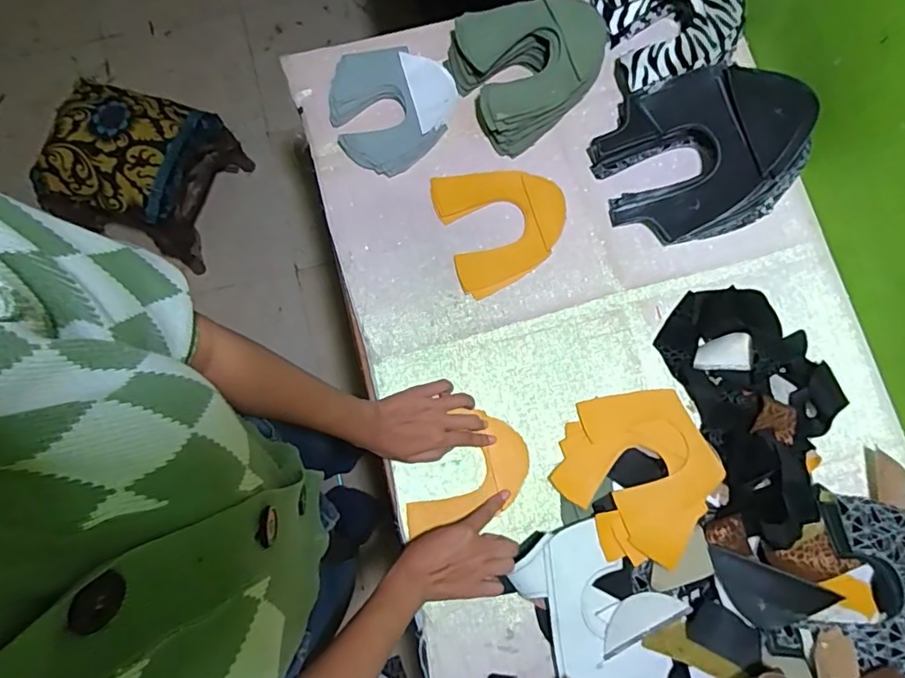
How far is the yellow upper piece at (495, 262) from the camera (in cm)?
69.8
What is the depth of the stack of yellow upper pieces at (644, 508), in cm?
62.4
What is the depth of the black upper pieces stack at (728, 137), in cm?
66.9
